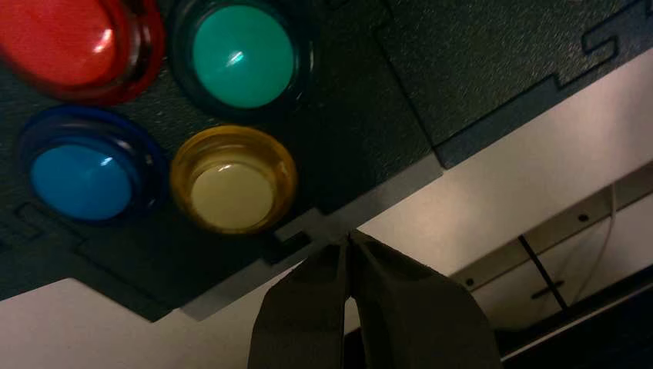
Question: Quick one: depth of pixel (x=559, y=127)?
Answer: approx. 0.205 metres

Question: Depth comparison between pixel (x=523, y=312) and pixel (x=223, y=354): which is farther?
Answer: pixel (x=523, y=312)

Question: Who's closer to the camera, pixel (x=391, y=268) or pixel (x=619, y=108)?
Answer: pixel (x=391, y=268)

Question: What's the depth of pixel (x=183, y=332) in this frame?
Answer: approx. 0.253 metres

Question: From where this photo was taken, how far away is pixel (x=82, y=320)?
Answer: approx. 0.232 metres

